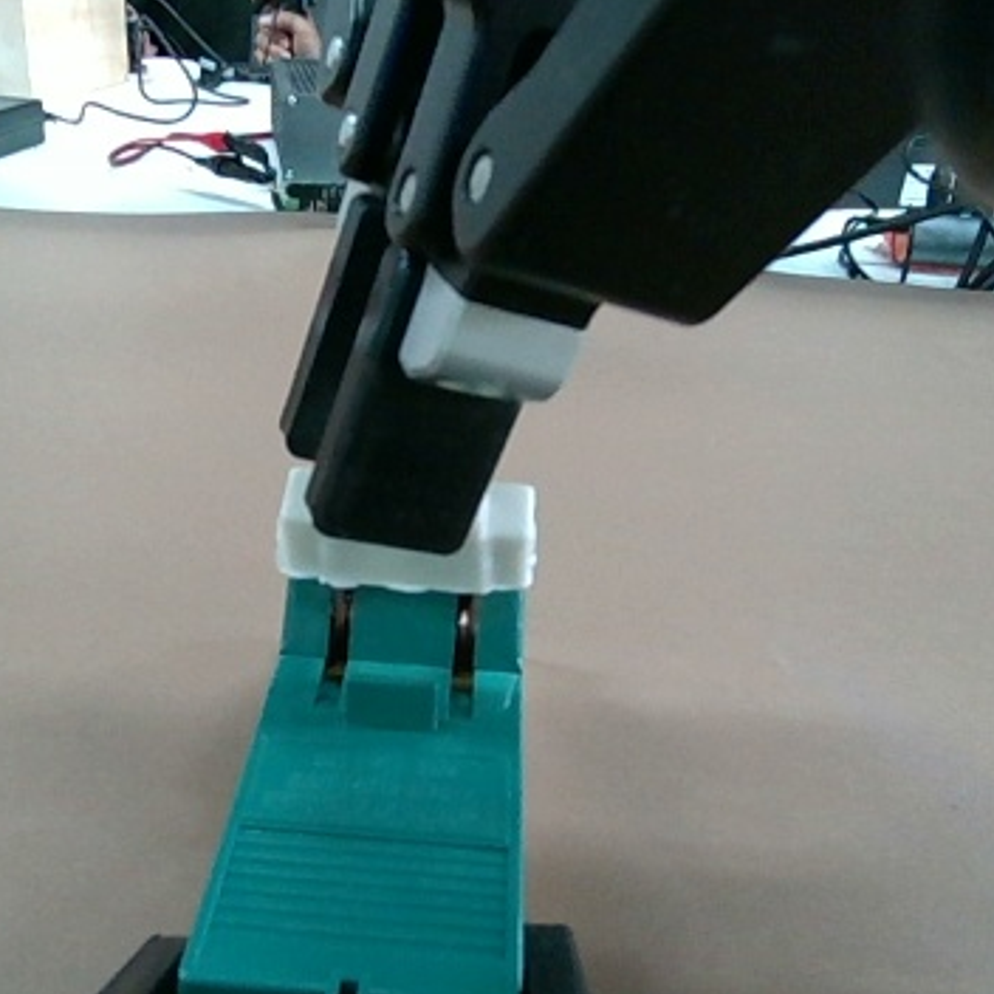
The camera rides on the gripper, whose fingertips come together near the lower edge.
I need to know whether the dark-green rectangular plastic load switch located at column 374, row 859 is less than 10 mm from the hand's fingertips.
No.
